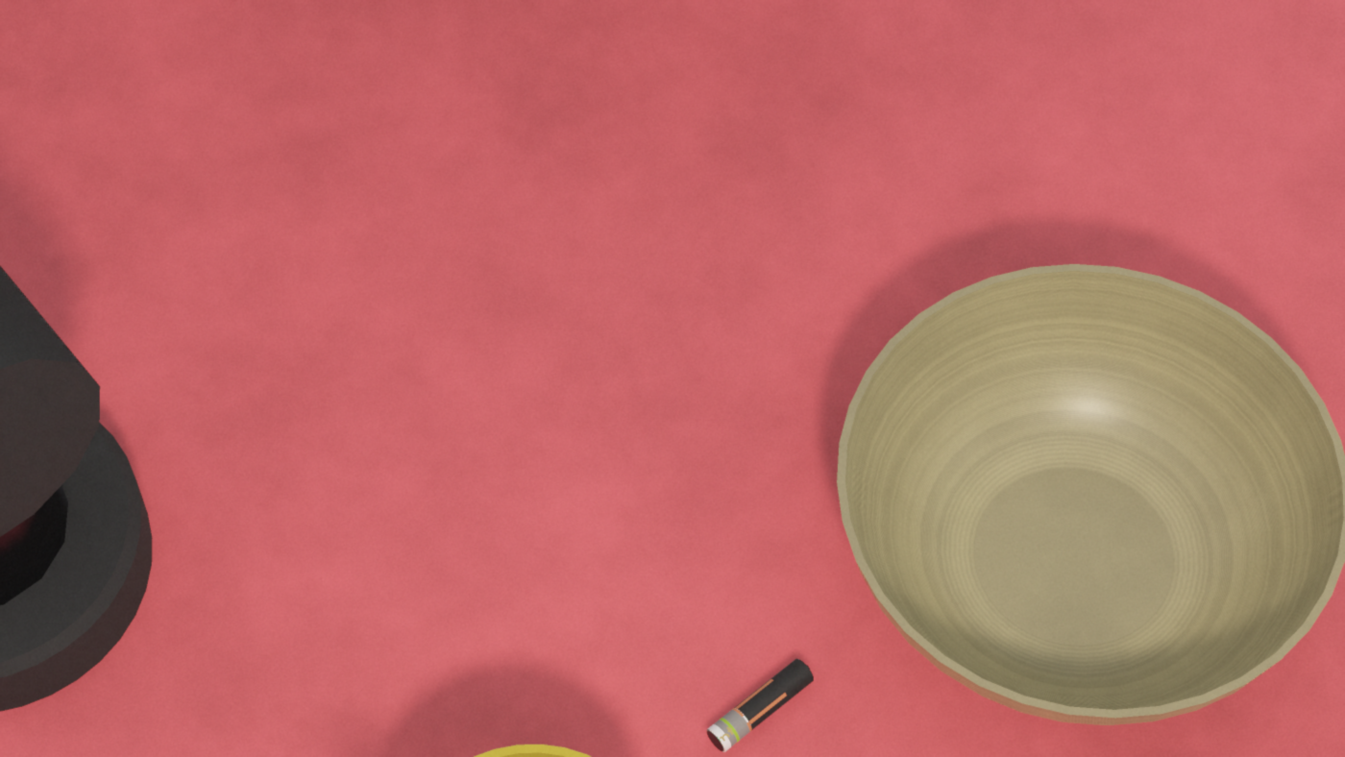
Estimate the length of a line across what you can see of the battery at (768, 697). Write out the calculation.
Actual span ~ 4.6 cm
Endpoints: (712, 743), (808, 666)
Span in the image = sqrt((808 - 712)**2 + (743 - 666)**2) = 123 px
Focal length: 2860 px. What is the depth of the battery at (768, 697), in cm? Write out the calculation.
Distance = focal length * actual span / span in the image = 2860 * 4.6 / 123 = 107.0 cm
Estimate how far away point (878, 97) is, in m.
1.193
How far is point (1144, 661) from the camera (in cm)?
105.5
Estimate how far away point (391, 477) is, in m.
1.102
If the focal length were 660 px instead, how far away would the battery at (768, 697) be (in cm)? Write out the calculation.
Distance = focal length * actual span / span in the image = 660 * 4.6 / 123 = 24.7 cm
